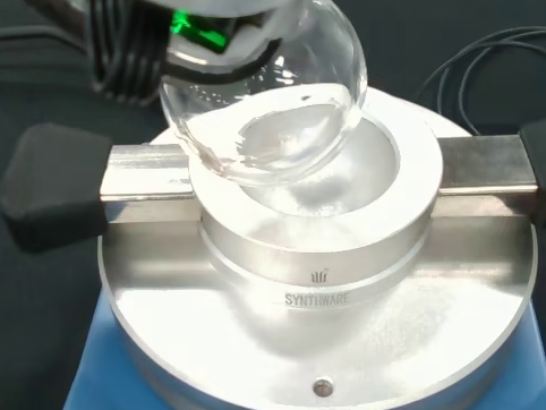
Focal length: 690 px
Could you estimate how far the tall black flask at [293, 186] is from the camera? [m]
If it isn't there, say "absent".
absent
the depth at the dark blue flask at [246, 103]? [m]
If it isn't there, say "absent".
absent
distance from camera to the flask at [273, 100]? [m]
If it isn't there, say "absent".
0.164 metres.
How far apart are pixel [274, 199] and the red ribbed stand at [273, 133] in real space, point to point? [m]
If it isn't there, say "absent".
absent
